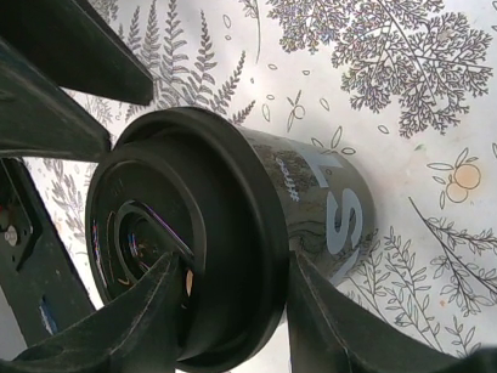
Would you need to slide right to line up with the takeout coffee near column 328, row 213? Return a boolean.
True
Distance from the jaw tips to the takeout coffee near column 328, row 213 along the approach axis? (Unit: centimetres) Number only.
2.9
